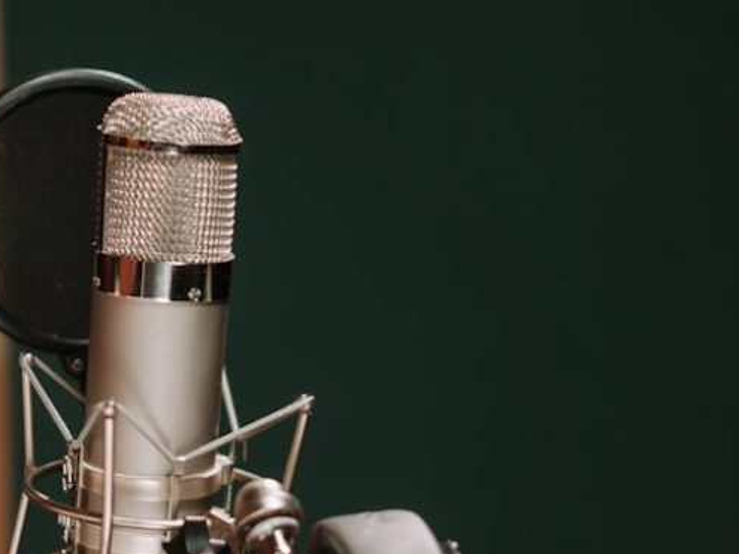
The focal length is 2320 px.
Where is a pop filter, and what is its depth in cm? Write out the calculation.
Position in the image: (29, 203)
Edges: (14, 339), (47, 75)
Size in pixels = √((47 - 14)² + (339 - 75)²) = 266 px
Actual size ≈ 11.4 cm
Distance = focal length · actual size / size in pixels = 2320 · 11.4 / 266 = 99.4 cm
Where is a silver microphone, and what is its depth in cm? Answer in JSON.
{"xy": [154, 354], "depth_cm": 91.4}
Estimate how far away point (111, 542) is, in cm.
91.6
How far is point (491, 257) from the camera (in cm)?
132.4
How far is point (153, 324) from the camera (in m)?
0.912
